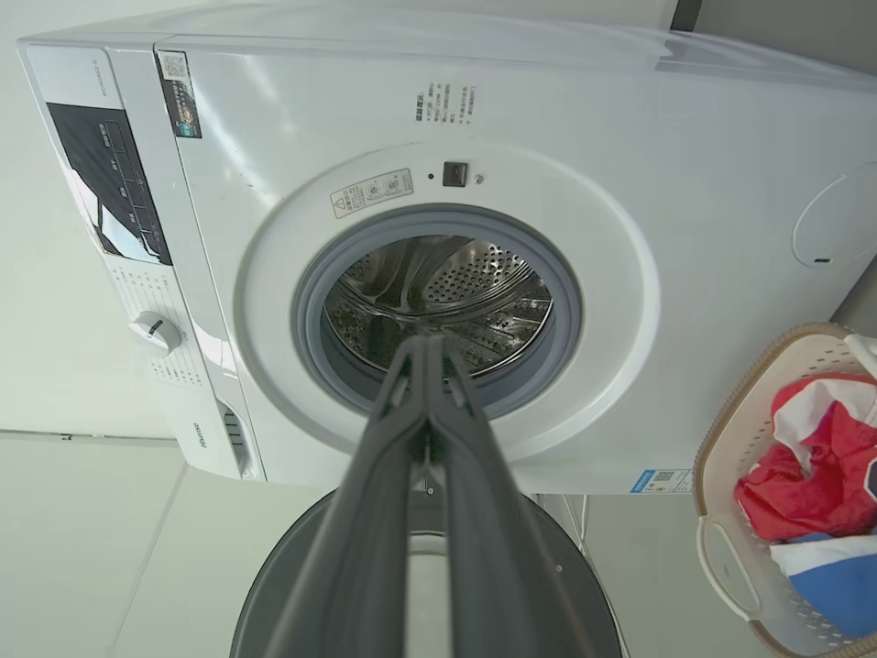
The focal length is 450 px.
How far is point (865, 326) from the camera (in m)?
0.484
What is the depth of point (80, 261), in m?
1.150
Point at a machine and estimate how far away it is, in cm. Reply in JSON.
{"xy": [662, 183], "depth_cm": 40.6}
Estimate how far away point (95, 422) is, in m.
1.590
